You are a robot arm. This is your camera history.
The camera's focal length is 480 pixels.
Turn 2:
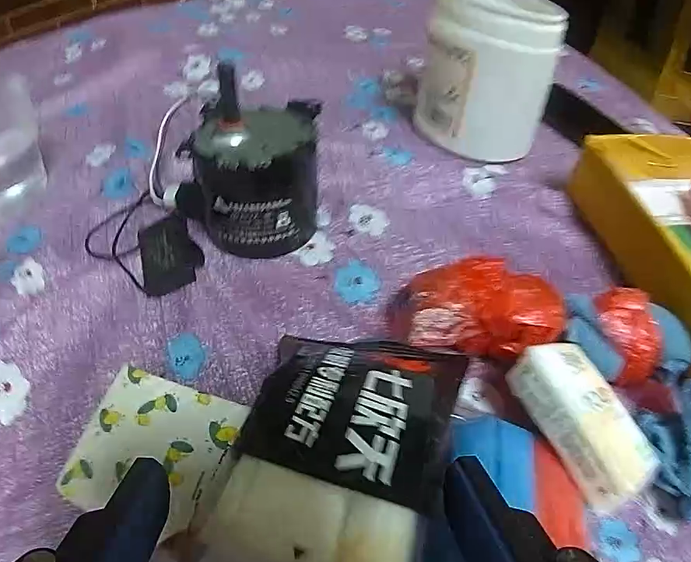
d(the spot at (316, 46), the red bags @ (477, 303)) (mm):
346
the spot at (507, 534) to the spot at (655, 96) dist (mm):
2287
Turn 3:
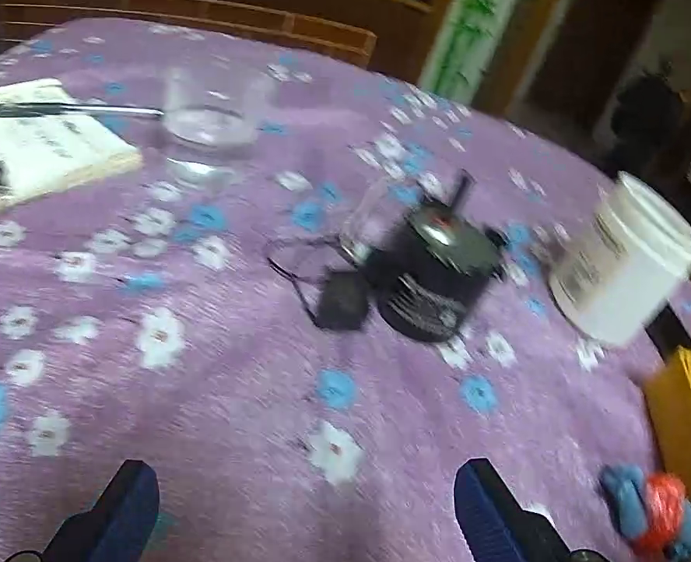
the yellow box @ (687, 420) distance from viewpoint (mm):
244
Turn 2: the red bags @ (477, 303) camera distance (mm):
180
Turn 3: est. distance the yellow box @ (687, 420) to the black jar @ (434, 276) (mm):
198
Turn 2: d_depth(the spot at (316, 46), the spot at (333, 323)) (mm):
218
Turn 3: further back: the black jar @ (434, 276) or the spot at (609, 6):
spot at (609, 6)
